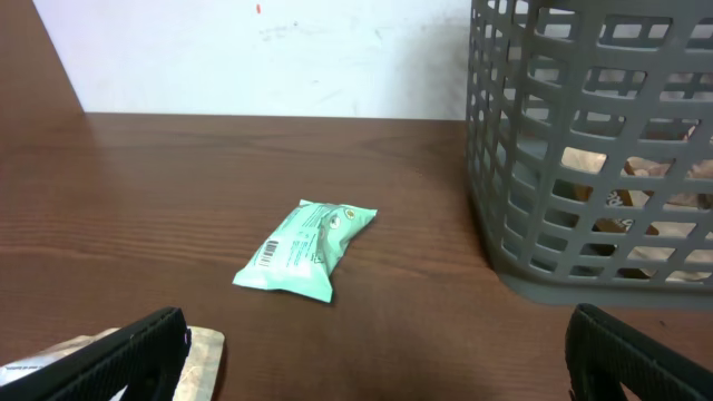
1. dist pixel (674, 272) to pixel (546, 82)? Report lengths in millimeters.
roughly 183 millimeters
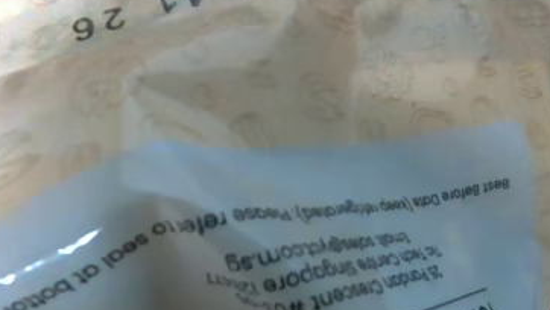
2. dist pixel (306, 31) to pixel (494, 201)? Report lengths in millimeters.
roughly 47 millimeters
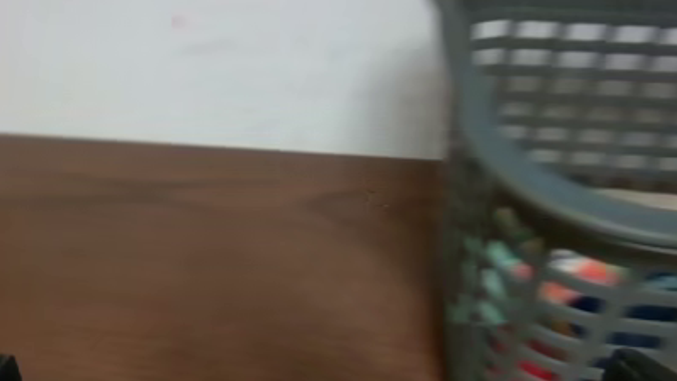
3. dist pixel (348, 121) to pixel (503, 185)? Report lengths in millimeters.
roughly 465 millimeters
